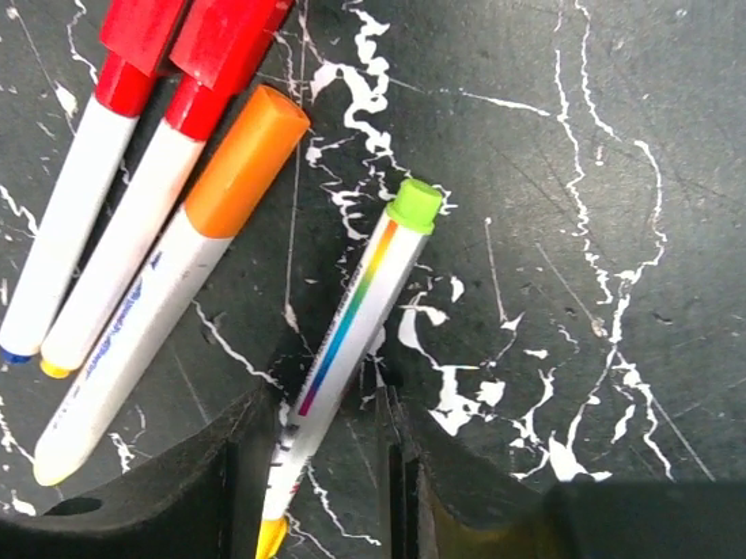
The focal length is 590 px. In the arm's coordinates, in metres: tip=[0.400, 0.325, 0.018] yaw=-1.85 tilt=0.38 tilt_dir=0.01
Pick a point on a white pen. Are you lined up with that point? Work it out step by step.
White pen: at (272, 122)
Going straight down, the gripper lands at: (322, 399)
Gap right in the image ~ -0.007 m
Gap up in the image ~ 0.068 m
Image right, in the arm's axes = (cos(yaw), sin(yaw)) = (cos(-1.85), sin(-1.85)) = (-0.276, -0.961)
Image up, in the arm's axes = (-sin(yaw), cos(yaw)) = (0.961, -0.276)
Move = gap right * image right + gap up * image up = -0.007 * (-0.276, -0.961) + 0.068 * (0.961, -0.276) = (0.067, -0.012) m
New position = tip + move = (0.400, 0.325) + (0.067, -0.012) = (0.467, 0.313) m
Length of the move = sqrt(0.067**2 + (-0.012)**2) = 0.068 m
Lined up (within 0.02 m)? 0.068 >= 0.02, so no
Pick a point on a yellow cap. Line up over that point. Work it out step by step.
Yellow cap: at (276, 528)
Going straight down, the gripper lands at: (322, 399)
Gap right in the image ~ -0.014 m
Gap up in the image ~ -0.045 m
Image right, in the arm's axes = (cos(yaw), sin(yaw)) = (cos(-1.85), sin(-1.85)) = (-0.276, -0.961)
Image up, in the arm's axes = (-sin(yaw), cos(yaw)) = (0.961, -0.276)
Move = gap right * image right + gap up * image up = -0.014 * (-0.276, -0.961) + (-0.045) * (0.961, -0.276) = (-0.039, 0.026) m
New position = tip + move = (0.400, 0.325) + (-0.039, 0.026) = (0.361, 0.351) m
Length of the move = sqrt((-0.039)**2 + 0.026**2) = 0.047 m
Lined up before moving (within 0.02 m)? 0.047 >= 0.02, so no
